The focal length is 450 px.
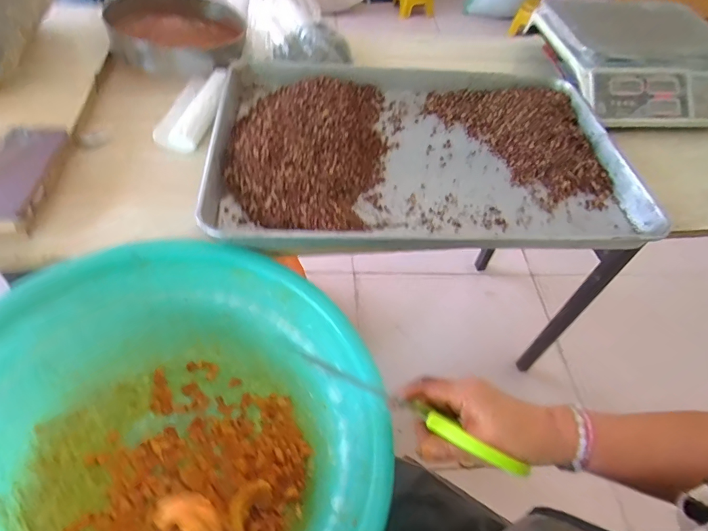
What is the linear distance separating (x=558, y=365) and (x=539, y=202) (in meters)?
0.886

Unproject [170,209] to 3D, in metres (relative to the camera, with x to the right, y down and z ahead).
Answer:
(-0.246, -0.075, 0.604)

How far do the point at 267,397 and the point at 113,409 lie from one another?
19.0cm

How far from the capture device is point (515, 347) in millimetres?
1350

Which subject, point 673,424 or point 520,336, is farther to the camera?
point 520,336

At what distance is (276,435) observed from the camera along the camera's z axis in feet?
1.931

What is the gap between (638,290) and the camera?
49.39 inches

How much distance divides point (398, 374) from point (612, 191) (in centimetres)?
86.3

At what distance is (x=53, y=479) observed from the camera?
50.6 cm

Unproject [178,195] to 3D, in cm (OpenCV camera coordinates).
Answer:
(-23.9, -9.5, 61.3)

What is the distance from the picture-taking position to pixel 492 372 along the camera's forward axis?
52.09 inches

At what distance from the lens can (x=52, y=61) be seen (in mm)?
698

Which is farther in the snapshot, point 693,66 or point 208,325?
point 693,66

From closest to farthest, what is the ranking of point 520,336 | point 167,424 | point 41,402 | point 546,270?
1. point 41,402
2. point 167,424
3. point 520,336
4. point 546,270

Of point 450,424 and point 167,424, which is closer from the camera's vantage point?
point 450,424

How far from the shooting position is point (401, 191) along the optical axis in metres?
0.650

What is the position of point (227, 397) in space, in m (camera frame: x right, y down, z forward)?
(-0.170, 0.178, 0.608)

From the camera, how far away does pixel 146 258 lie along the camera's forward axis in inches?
20.27

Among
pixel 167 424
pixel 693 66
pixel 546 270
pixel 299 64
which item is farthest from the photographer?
pixel 546 270

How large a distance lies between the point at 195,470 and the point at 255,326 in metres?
0.185

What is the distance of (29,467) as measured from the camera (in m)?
0.496

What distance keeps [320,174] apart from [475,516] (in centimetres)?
45.7

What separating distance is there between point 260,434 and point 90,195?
1.244 feet
